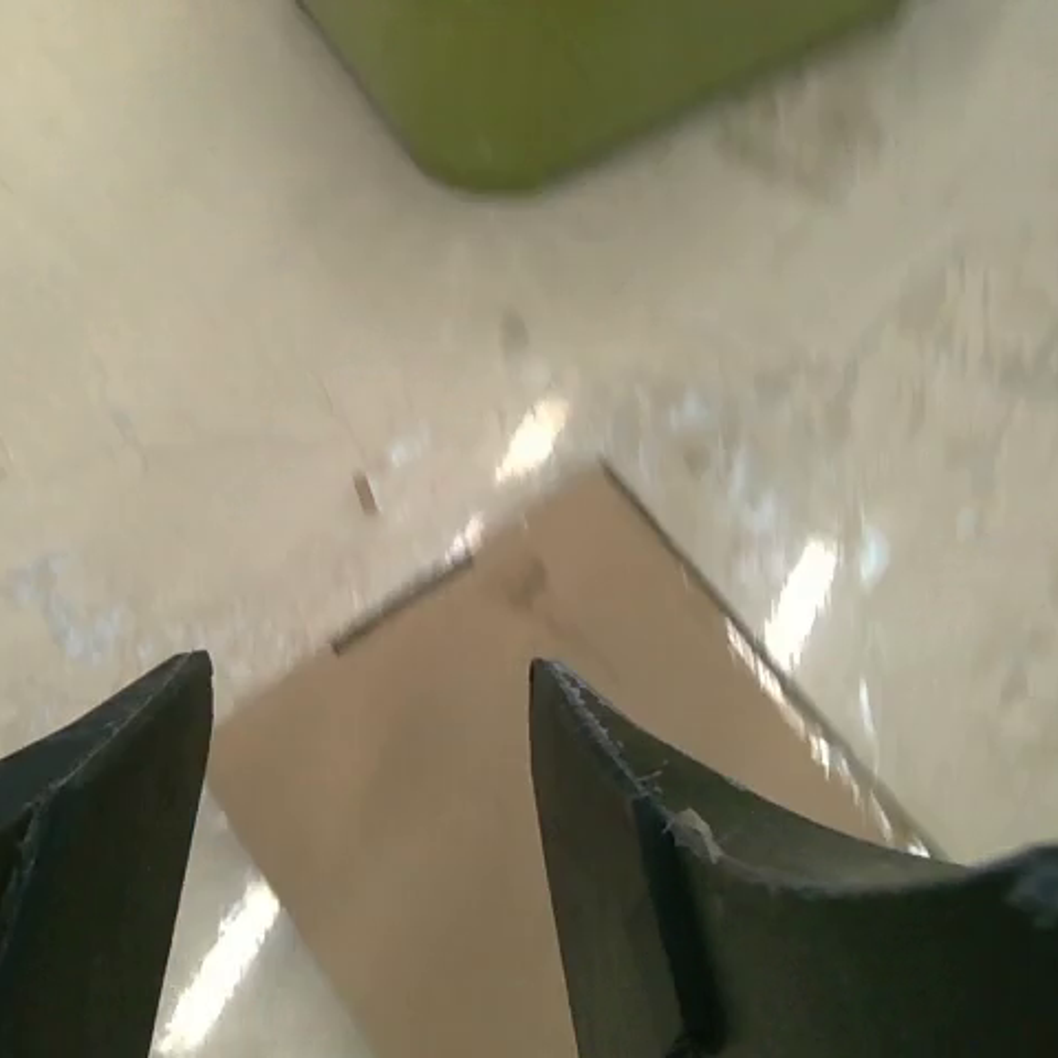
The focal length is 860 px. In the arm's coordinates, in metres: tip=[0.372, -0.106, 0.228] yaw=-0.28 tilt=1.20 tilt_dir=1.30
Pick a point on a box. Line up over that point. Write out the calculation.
Box: at (369, 781)
Where the gripper would land: (398, 762)
Error right in the image ~ -0.010 m
Error up in the image ~ -0.006 m
Image right, in the arm's axes = (cos(yaw), sin(yaw)) = (cos(-0.28), sin(-0.28)) = (0.961, -0.276)
Image up, in the arm's axes = (-sin(yaw), cos(yaw)) = (0.276, 0.961)
Move = error right * image right + error up * image up = -0.010 * (0.961, -0.276) + (-0.006) * (0.276, 0.961) = (-0.011, -0.003) m
Target = tip + move = (0.372, -0.106) + (-0.011, -0.003) = (0.361, -0.109) m
Length of the move = sqrt((-0.011)**2 + (-0.003)**2) = 0.011 m
Lined up to begin with (within 0.02 m)? 0.011 < 0.02, so yes
